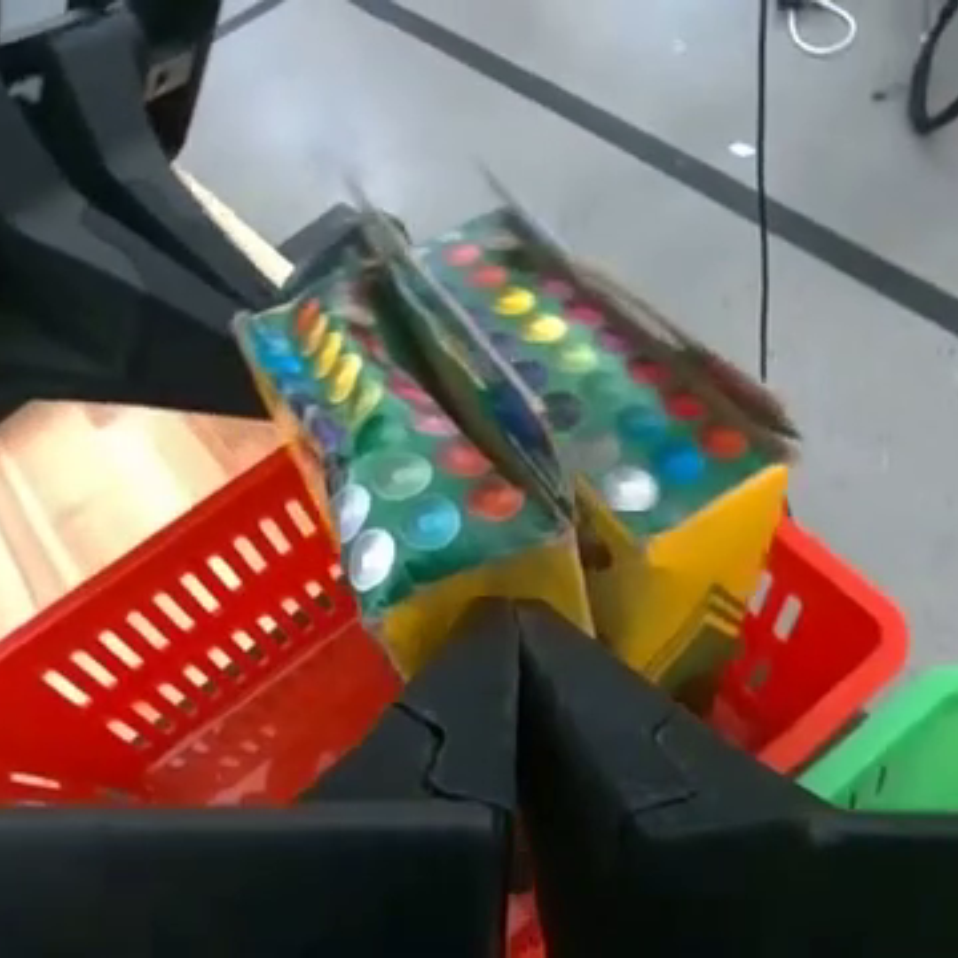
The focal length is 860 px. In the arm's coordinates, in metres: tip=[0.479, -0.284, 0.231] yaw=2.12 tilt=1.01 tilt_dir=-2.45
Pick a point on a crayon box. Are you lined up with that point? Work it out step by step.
Crayon box: pixel (501, 429)
Going straight down, the gripper lands at: (522, 630)
Gap right in the image ~ 0.000 m
Gap up in the image ~ 0.025 m
Image right, in the arm's axes = (cos(yaw), sin(yaw)) = (cos(2.12), sin(2.12)) = (-0.522, 0.853)
Image up, in the arm's axes = (-sin(yaw), cos(yaw)) = (-0.853, -0.522)
Move = gap right * image right + gap up * image up = 0.000 * (-0.522, 0.853) + 0.025 * (-0.853, -0.522) = (-0.021, -0.013) m
Target = tip + move = (0.479, -0.284) + (-0.021, -0.013) = (0.458, -0.297) m
Distance to move = sqrt((-0.021)**2 + (-0.013)**2) = 0.025 m
Lined up (within 0.02 m)? 0.025 >= 0.02, so no
